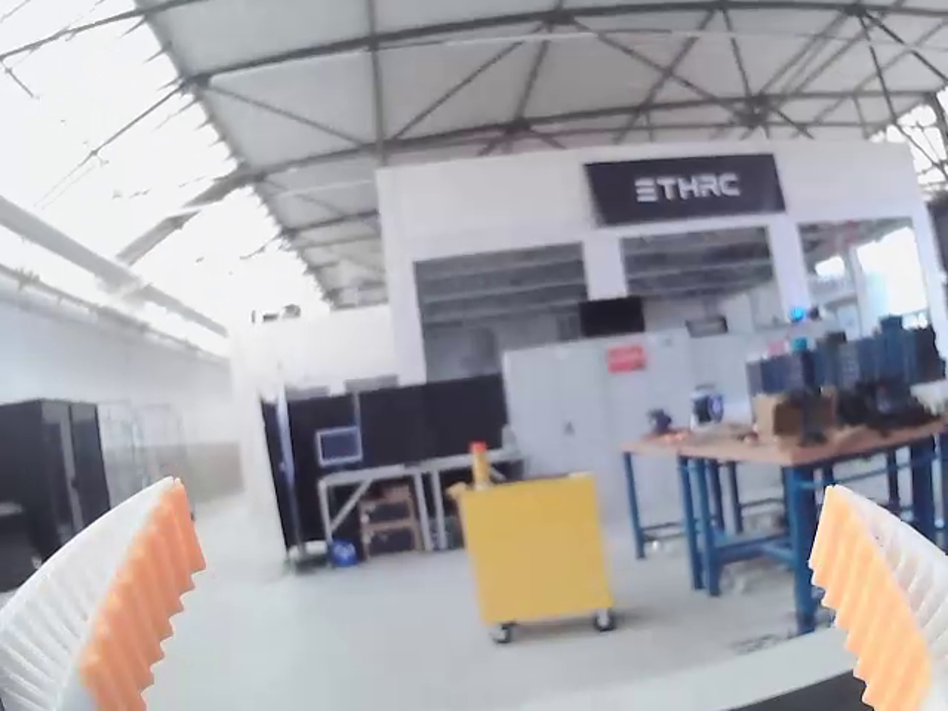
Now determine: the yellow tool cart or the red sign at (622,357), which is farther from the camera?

The red sign.

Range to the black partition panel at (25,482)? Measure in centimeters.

Roughly 557.8 cm.

